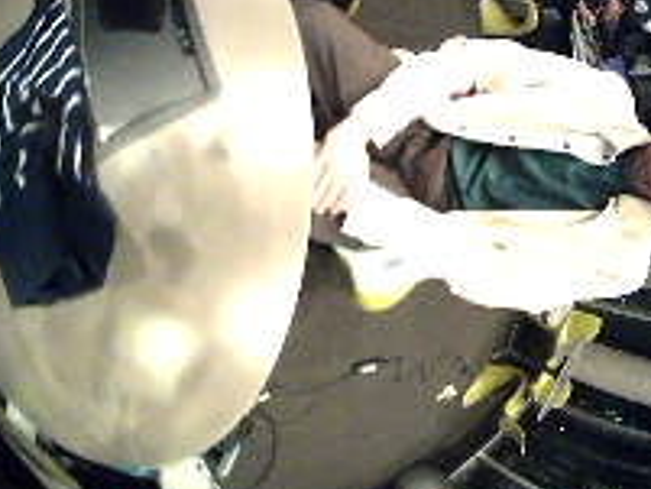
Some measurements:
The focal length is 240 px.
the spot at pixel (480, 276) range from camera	369 mm
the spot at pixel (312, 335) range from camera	1195 mm
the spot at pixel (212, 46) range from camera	166 mm
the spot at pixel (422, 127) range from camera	433 mm
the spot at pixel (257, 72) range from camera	186 mm
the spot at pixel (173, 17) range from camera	142 mm
